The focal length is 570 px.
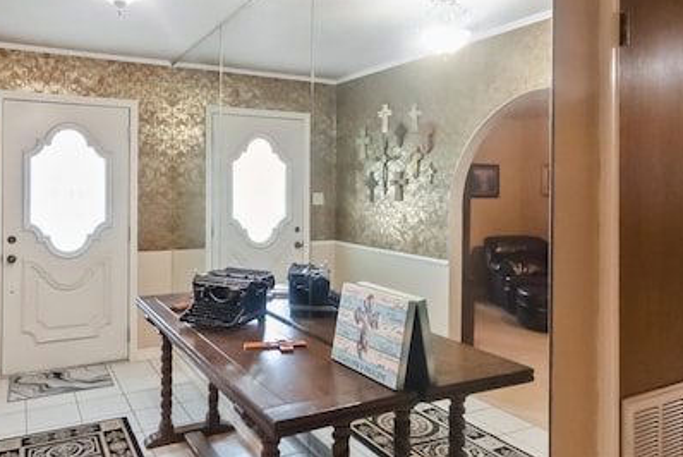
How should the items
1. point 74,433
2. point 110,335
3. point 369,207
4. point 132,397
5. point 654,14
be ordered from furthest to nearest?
point 110,335 → point 132,397 → point 74,433 → point 369,207 → point 654,14

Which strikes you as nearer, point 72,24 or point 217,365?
point 217,365

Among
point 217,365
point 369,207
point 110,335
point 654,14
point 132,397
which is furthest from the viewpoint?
point 110,335

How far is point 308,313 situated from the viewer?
243cm

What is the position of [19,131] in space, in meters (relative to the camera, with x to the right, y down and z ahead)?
(-2.33, -0.70, 3.92)

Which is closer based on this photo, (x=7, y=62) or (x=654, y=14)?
(x=654, y=14)

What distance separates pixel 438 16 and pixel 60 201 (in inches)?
123

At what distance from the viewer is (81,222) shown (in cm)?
418

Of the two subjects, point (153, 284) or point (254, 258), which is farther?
point (153, 284)

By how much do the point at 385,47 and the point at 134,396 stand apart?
8.90 feet

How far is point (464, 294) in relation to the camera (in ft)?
6.27

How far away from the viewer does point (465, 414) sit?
1798 millimetres

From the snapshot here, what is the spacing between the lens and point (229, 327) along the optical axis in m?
2.29

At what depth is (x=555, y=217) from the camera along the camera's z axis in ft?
4.74

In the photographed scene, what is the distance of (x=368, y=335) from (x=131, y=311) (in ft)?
10.4

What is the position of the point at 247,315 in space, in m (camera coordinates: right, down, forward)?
(-0.41, 0.37, 2.38)

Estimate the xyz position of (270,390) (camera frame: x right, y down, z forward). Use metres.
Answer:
(-0.21, 0.48, 1.62)

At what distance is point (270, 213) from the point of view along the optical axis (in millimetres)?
3356

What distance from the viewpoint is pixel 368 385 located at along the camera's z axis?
66.2 inches

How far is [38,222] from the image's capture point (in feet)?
13.2

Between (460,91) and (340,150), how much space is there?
0.75 meters

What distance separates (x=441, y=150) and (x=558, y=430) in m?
0.98

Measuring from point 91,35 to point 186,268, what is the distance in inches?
71.2
